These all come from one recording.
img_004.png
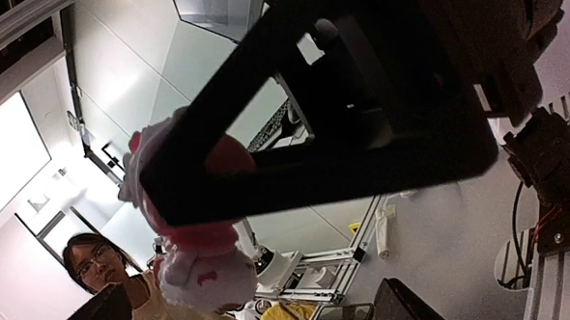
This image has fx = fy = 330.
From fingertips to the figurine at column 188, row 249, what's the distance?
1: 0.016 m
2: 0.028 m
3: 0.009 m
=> 2
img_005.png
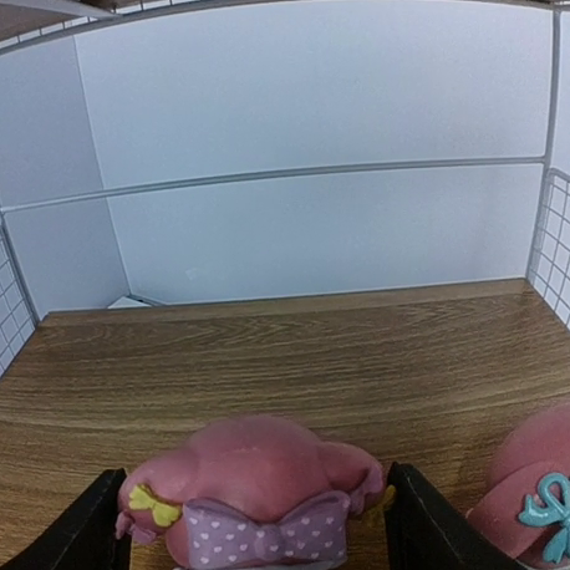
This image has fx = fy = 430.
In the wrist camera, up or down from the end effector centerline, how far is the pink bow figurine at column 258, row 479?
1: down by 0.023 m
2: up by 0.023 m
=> 2
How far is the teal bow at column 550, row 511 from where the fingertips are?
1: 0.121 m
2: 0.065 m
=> 2
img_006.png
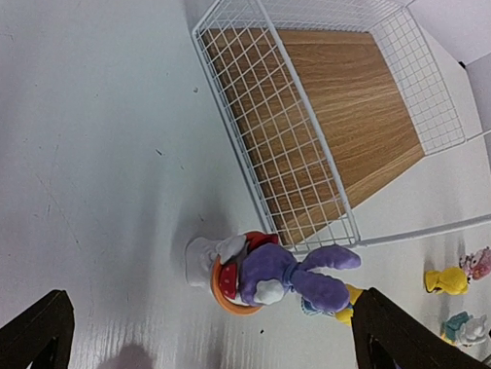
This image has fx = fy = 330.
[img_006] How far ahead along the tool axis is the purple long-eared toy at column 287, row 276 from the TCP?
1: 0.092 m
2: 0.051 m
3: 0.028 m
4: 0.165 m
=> 2
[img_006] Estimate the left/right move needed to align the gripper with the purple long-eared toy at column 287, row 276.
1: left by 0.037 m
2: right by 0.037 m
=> 2
